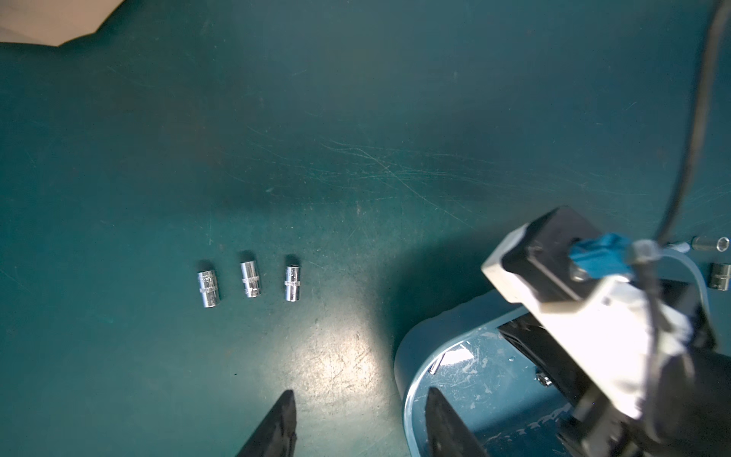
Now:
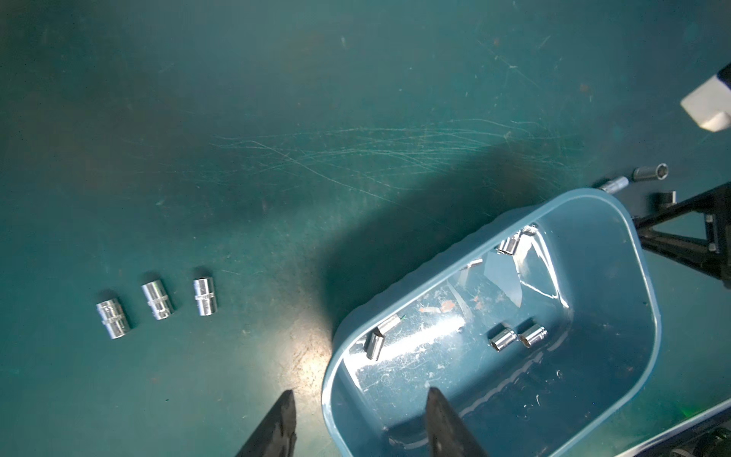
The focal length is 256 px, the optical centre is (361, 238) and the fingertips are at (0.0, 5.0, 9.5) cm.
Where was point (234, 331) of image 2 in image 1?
[309, 320]
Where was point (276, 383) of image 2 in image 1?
[335, 378]
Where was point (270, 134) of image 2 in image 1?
[376, 146]
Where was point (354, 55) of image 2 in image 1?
[462, 89]
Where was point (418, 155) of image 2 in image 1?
[502, 189]
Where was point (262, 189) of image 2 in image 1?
[360, 194]
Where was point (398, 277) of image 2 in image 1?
[465, 298]
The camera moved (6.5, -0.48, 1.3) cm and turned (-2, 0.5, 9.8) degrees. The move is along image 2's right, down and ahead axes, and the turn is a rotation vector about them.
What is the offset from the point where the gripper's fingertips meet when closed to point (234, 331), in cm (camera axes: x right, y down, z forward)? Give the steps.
Match in image 1: (309, 320)
Lens distortion: small
Without the rotation = (309, 320) rotated by (2, -0.5, -9.8) degrees = (321, 318)
Shift in x = 321 - 234 = 87 px
Pixels from centre = 321 - 361 = -40 px
Depth = (focal length * move right - pixels from centre * move ahead) / shift = (256 * 6.5 - (-40) * 1.3) / 87 = (1664 - (-52)) / 87 = 1716 / 87 = 19.7 cm
Right of the camera: about -9.8 cm
Down from the camera: about 6.6 cm
From the fingertips = (right, down, depth) - fingertips = (-9.8, 6.6, 19.7) - (0.0, 5.0, 9.5) = (-9.8, 1.6, 10.2) cm
Between the fingers? no
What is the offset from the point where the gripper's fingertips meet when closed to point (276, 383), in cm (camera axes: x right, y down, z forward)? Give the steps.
Match in image 1: (335, 378)
Lens distortion: small
Without the rotation = (335, 378) rotated by (2, -0.5, -9.8) degrees = (356, 369)
Shift in x = 356 - 276 = 80 px
Pixels from centre = 356 - 361 = -5 px
Depth = (focal length * move right - pixels from centre * move ahead) / shift = (256 * 6.5 - (-5) * 1.3) / 80 = (1664 - (-6.5)) / 80 = 1670.5 / 80 = 20.9 cm
Right of the camera: about -7.0 cm
Down from the camera: about 11.0 cm
From the fingertips = (right, down, depth) - fingertips = (-7.0, 11.0, 20.9) - (0.0, 5.0, 9.5) = (-7.0, 6.0, 11.4) cm
Between the fingers? no
